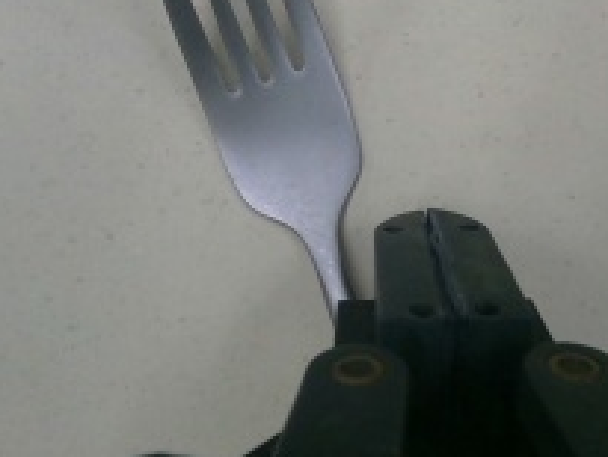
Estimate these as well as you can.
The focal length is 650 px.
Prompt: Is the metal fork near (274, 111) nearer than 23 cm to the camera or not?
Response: yes

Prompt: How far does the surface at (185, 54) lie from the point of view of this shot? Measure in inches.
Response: 4.6 in

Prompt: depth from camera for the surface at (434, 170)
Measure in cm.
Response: 11.3 cm

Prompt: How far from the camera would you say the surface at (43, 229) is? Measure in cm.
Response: 12.2 cm

